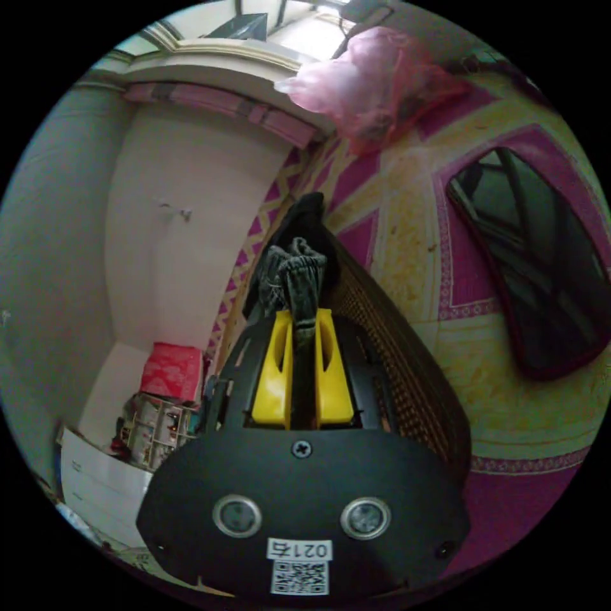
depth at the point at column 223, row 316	8 ft
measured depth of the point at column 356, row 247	1 ft
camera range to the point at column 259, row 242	6 ft
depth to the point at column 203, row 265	6 ft
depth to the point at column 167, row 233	5 ft
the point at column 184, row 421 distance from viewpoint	7 ft
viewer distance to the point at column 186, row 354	9 ft
